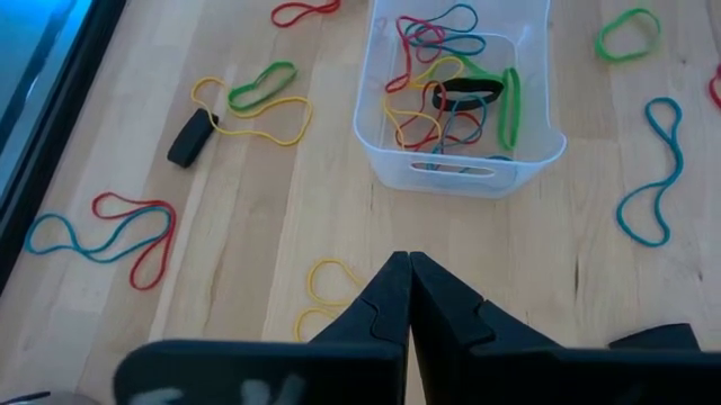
estimated depth of point column 537, row 294 (millimetres): 276
the blue figure-eight @ column 677, row 165 observed depth (millimetres): 299
point column 203, row 215 camera distance (millimetres): 323
point column 416, row 68 depth value (millimetres): 354
point column 158, row 63 vs point column 211, row 284 farther: point column 158, row 63
point column 17, row 107 range from camera (millimetres): 371
point column 104, row 109 depth (from camera) (millimetres): 374
